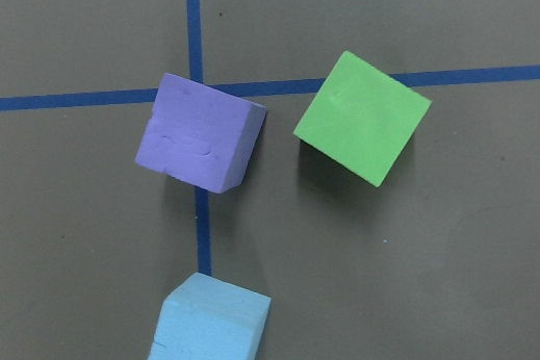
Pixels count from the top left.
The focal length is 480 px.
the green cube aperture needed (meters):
0.06
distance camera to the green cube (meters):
0.28
